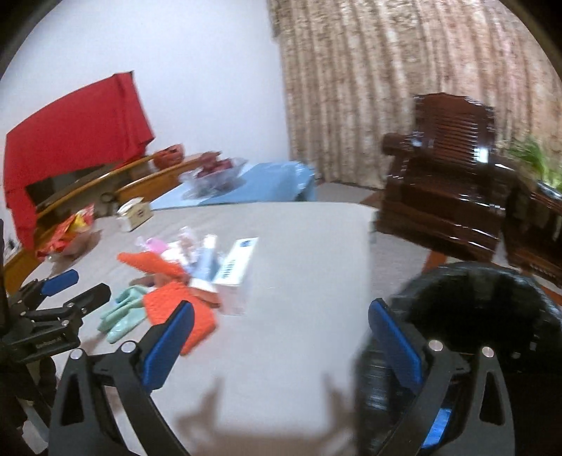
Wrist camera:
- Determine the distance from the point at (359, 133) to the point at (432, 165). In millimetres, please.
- 877mm
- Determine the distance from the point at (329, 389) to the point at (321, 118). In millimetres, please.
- 2442mm
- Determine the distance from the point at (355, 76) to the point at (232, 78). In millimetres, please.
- 1229mm
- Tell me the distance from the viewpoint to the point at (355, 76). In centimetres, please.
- 158.2cm
